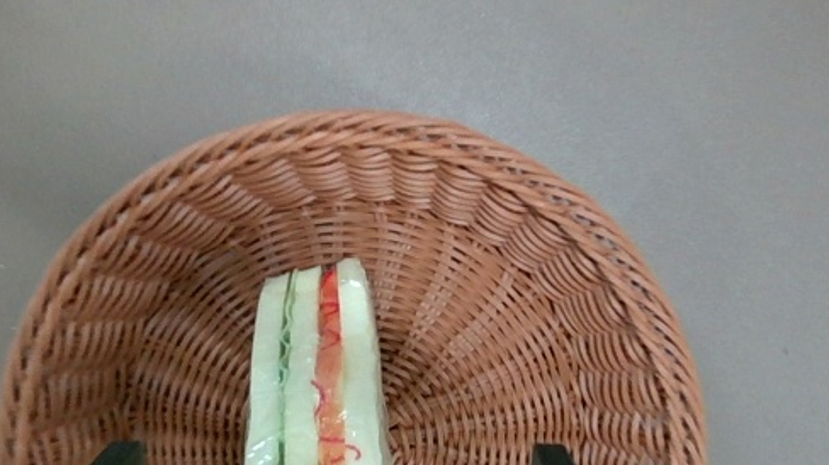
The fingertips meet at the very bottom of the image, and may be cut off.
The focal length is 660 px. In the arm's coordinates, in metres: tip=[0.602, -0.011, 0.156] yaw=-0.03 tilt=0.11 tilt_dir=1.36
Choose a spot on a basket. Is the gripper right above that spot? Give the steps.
Basket: pixel (529, 328)
Spot straight below the gripper: (354, 367)
Gap right in the picture: about 0.080 m
Gap up in the picture: about 0.002 m
Picture right, in the arm's axes = (cos(yaw), sin(yaw)) = (cos(-0.03), sin(-0.03)) = (1.000, -0.030)
Picture up, in the arm's axes = (-sin(yaw), cos(yaw)) = (0.030, 1.000)
Move = gap right * picture right + gap up * picture up = 0.080 * (1.000, -0.030) + 0.002 * (0.030, 1.000) = (0.080, 0.000) m
Goal = tip + move = (0.602, -0.011) + (0.080, 0.000) = (0.682, -0.011) m
Distance to move = sqrt(0.080^2 + 0.000^2) = 0.080 m
Lined up (within 0.02 m)? 0.080 >= 0.02, so no
